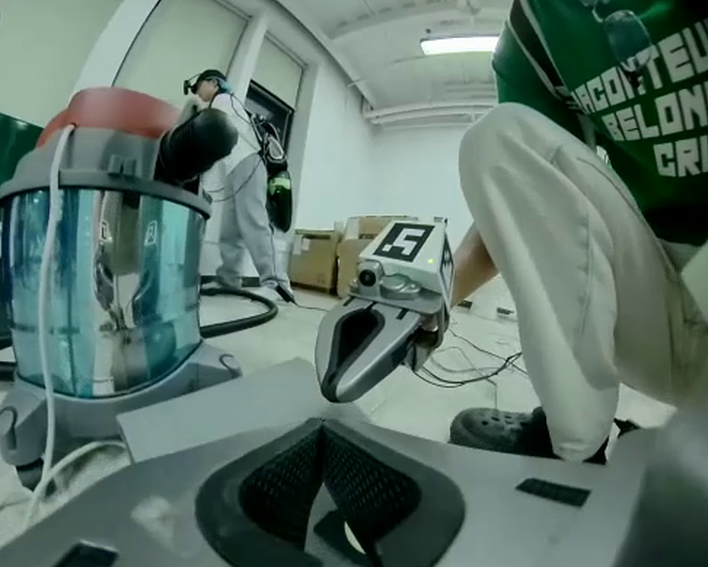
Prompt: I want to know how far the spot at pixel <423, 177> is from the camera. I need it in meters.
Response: 2.887 meters

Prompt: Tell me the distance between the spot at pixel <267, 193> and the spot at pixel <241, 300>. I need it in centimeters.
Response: 70.9 centimeters

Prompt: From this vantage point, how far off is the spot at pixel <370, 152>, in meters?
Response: 3.089 meters

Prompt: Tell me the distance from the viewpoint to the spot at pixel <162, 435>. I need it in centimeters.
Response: 12.2 centimeters

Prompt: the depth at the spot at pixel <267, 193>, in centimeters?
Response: 129.9 centimeters

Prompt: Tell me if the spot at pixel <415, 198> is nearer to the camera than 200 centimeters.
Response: no

